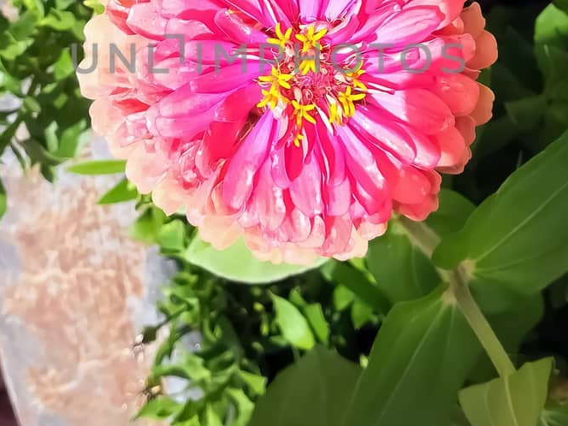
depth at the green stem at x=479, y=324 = 0.304 m.
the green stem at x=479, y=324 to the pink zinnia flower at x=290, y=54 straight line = 0.089 m.
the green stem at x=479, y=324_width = 0.005 m.
